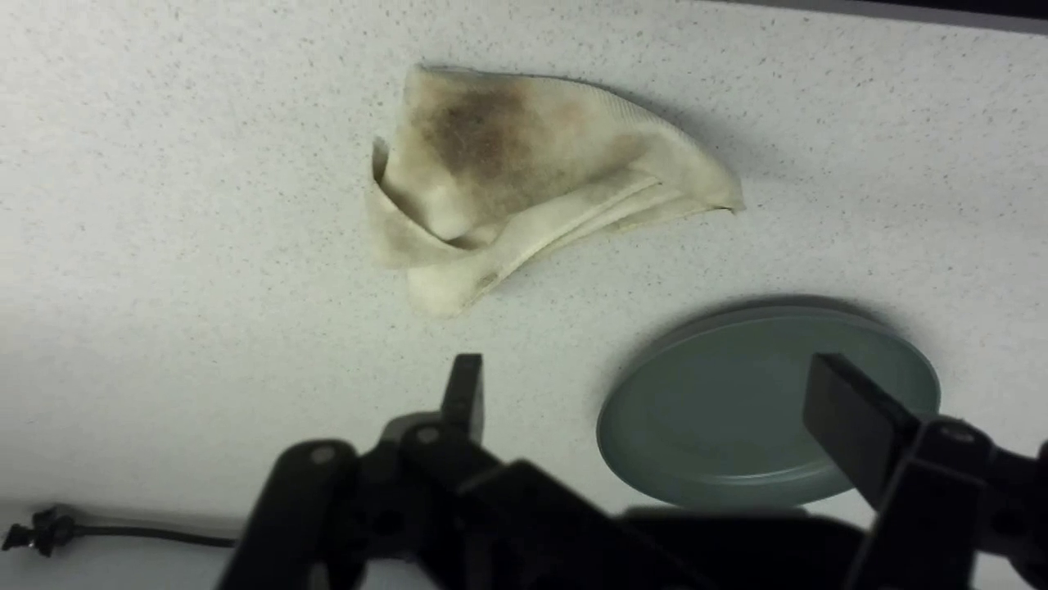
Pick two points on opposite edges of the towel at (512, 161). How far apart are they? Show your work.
True span ≈ 16.9 cm
Opposite edges: (368, 215), (649, 111)
Span in the image = √((649 − 368)² + (215 − 111)²) = 300 px
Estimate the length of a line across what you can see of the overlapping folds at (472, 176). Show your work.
True span ≈ 16.9 cm
Opposite edges: (368, 215), (649, 111)
Span in the image = √((649 − 368)² + (215 − 111)²) = 300 px
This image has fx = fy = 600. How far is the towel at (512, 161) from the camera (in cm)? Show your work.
Depth = focal length × true span / span in the image = 600 × 16.9 / 300 = 33.8 cm
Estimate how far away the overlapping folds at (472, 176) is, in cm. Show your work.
Depth = focal length × true span / span in the image = 600 × 16.9 / 300 = 33.8 cm
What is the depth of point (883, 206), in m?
0.365
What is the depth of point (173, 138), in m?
0.359
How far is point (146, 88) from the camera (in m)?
0.337
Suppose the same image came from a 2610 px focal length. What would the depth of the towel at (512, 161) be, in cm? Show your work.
Depth = focal length × true span / span in the image = 2610 × 16.9 / 300 = 147.0 cm
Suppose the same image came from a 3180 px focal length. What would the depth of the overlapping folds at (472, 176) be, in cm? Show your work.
Depth = focal length × true span / span in the image = 3180 × 16.9 / 300 = 179.1 cm
